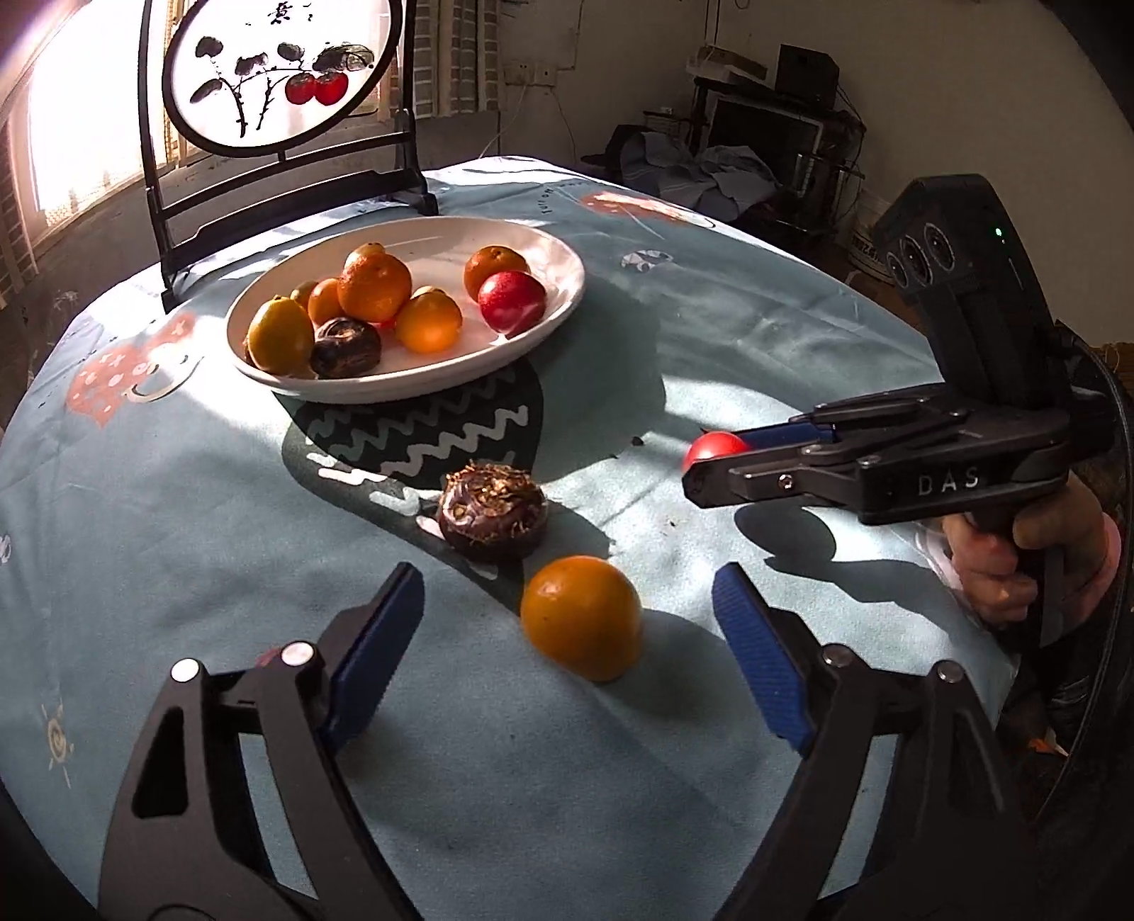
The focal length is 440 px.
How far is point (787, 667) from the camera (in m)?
0.067
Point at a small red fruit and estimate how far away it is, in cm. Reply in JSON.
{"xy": [514, 302], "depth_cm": 23.7}
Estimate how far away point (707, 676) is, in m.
0.135
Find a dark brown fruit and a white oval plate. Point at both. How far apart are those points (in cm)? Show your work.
Dark brown fruit: pixel (494, 509), depth ≈ 15.8 cm
White oval plate: pixel (434, 247), depth ≈ 35.3 cm
Gap across the image ≈ 22.6 cm
Depth gap = 35.3 − 15.8 = 19.5 cm
Distance = √(gap across the image² + depth gap²) = √(22.6² + 19.5²) = 29.8 cm
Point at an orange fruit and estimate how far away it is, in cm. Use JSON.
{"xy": [580, 612], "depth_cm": 12.1}
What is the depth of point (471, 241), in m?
0.354
